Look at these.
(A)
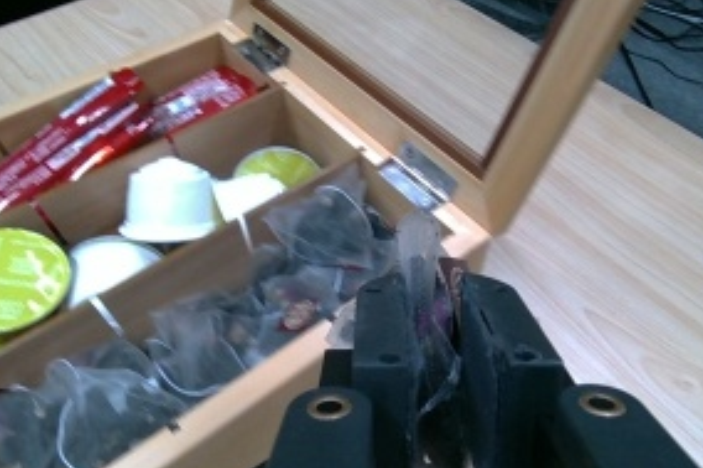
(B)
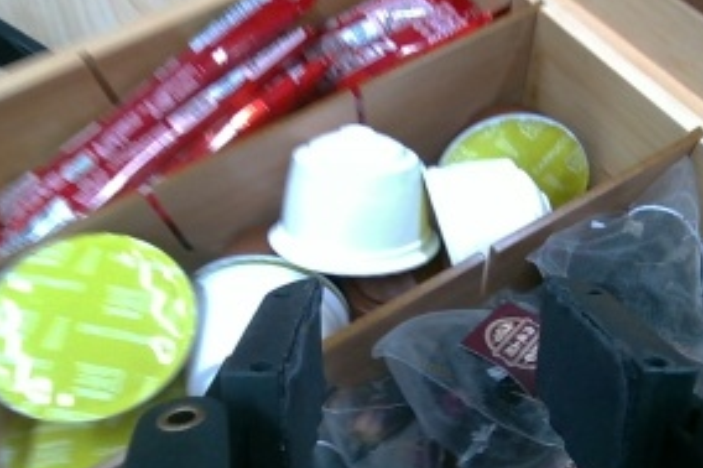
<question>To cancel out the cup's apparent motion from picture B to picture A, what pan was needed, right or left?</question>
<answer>Left</answer>
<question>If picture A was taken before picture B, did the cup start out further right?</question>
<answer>No</answer>
